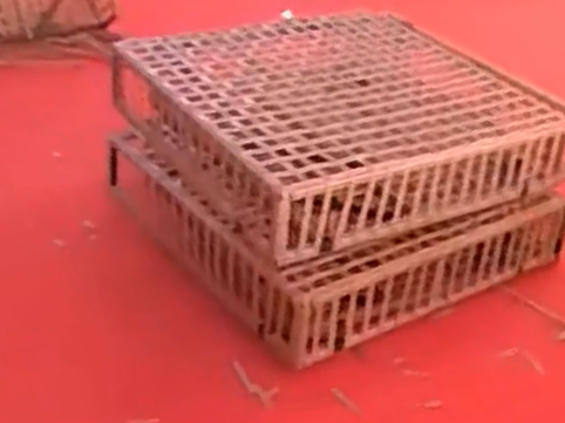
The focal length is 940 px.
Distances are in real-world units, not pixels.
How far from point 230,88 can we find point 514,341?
25.89 inches

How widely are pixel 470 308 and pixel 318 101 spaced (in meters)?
0.456

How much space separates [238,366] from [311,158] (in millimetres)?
338

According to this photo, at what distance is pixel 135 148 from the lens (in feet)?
5.791

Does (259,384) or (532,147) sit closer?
(259,384)

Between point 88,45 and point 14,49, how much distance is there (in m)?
0.188

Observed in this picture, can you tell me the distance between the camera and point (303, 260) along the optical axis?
4.676 ft

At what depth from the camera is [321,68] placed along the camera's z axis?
70.98 inches

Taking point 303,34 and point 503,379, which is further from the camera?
point 303,34

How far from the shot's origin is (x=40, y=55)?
2.433 m

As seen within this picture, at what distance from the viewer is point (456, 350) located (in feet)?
5.010

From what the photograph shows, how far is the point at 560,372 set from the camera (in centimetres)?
154.3

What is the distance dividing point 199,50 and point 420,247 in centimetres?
58.2

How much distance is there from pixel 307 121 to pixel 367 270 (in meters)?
0.280

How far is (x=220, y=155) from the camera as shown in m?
1.683

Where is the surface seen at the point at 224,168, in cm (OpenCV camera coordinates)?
(-10.5, -7.9, 170.1)

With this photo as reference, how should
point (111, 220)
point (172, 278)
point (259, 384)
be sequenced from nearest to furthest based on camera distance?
1. point (259, 384)
2. point (172, 278)
3. point (111, 220)

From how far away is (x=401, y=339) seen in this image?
153.4cm

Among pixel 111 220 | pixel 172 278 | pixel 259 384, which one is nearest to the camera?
pixel 259 384

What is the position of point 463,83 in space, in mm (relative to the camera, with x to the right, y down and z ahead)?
(340, -240, 1748)

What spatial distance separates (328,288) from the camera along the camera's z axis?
1415 millimetres

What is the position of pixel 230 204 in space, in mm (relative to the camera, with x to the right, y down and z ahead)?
(-91, -12, 1635)
